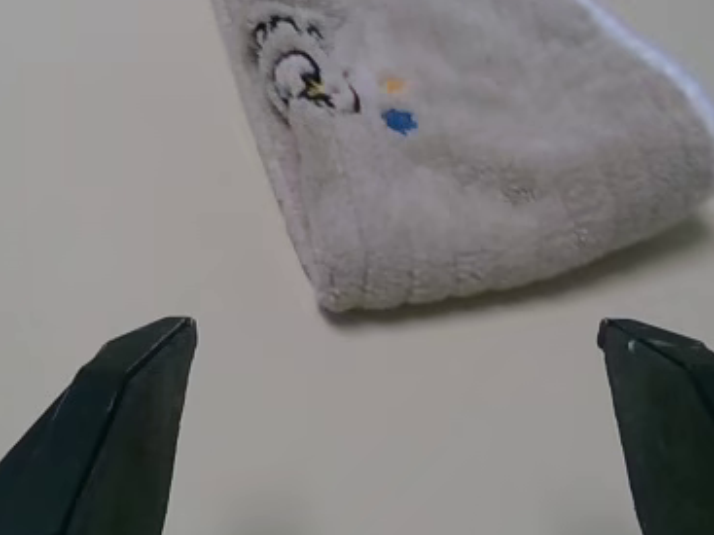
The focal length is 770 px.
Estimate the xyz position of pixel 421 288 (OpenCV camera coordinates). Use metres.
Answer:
(0.018, 0.006, 0.214)

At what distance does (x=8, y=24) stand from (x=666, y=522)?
24.9cm

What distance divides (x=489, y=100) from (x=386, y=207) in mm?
55

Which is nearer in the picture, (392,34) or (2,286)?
(2,286)

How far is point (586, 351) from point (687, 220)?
7.4 cm

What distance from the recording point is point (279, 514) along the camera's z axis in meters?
0.169

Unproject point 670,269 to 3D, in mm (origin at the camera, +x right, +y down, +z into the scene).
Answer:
(97, 1, 243)

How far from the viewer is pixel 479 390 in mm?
201

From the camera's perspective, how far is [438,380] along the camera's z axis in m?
0.200

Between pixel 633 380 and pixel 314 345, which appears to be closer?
pixel 633 380

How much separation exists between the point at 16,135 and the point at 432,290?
0.131 meters

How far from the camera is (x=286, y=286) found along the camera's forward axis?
8.23 inches

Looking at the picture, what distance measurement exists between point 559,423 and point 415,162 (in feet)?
0.278

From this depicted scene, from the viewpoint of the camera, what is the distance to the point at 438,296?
216 millimetres

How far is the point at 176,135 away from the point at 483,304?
10.7cm

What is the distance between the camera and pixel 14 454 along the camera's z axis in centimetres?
8.3

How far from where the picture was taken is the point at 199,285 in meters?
0.203

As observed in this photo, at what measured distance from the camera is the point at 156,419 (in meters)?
0.105

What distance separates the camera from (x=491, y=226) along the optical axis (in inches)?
8.87

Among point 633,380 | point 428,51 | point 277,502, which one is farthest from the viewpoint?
point 428,51

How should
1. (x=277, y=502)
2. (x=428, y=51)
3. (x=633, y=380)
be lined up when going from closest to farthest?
(x=633, y=380)
(x=277, y=502)
(x=428, y=51)

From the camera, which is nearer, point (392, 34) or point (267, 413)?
point (267, 413)

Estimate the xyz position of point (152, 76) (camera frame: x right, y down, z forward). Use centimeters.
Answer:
(-6.8, -6.3, 25.2)
